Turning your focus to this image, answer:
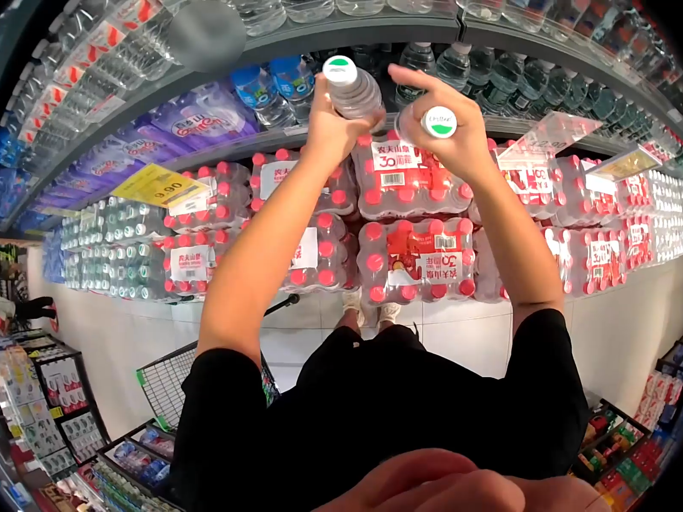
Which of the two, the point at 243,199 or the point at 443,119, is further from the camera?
the point at 243,199

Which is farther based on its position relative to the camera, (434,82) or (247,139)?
(247,139)

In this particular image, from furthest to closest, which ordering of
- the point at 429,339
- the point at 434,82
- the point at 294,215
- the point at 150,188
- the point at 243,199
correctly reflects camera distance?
1. the point at 429,339
2. the point at 243,199
3. the point at 150,188
4. the point at 294,215
5. the point at 434,82

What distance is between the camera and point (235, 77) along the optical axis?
34.3 centimetres

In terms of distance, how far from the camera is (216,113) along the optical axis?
1.355 ft

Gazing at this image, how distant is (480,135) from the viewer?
0.722 feet

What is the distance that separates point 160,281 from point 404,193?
27.03 inches

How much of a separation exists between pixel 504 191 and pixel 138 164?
83.3 centimetres

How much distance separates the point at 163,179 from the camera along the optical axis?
17.06 inches

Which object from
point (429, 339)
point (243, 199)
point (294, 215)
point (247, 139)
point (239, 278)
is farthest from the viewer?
point (429, 339)

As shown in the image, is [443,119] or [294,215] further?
[294,215]

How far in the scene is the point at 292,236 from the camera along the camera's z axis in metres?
0.335

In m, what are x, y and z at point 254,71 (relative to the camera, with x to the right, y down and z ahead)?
(-0.140, -0.309, 0.341)

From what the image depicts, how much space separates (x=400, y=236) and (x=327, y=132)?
257mm

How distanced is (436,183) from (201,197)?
53.4 cm

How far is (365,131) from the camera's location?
0.306 metres

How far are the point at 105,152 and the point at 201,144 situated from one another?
0.290m

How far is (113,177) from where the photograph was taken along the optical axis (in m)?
0.583

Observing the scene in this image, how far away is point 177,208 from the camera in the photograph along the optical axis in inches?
23.51

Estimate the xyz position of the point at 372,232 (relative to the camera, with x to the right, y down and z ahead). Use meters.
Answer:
(0.061, -0.046, 0.507)

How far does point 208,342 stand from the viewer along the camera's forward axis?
0.273 metres

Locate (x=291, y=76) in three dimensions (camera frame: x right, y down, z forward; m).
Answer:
(-0.079, -0.301, 0.357)

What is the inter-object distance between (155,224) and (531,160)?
0.989 meters
